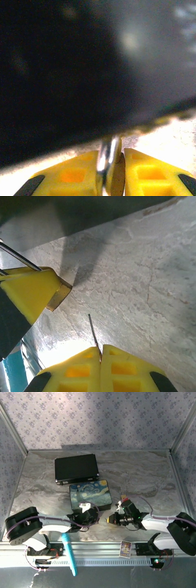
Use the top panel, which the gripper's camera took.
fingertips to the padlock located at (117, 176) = 0.015 m
